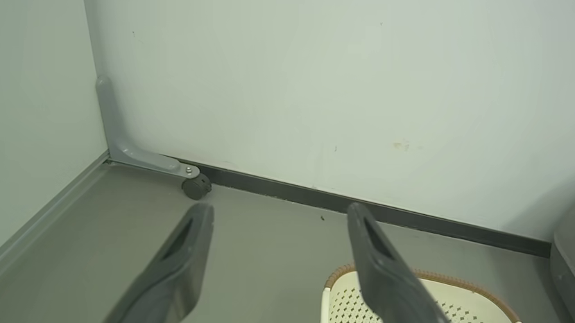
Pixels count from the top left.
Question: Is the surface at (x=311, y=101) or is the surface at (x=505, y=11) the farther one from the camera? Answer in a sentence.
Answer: The surface at (x=311, y=101) lies farther out.

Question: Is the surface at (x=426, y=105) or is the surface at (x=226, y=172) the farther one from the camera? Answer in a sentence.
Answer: The surface at (x=226, y=172) lies farther out.

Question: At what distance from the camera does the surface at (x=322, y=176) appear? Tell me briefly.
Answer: 0.792 m.

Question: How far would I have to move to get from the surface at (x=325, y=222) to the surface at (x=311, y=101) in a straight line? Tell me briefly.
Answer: Close to 0.284 m.

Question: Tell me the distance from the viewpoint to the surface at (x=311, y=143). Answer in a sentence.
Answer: It's roughly 0.752 m from the lens.

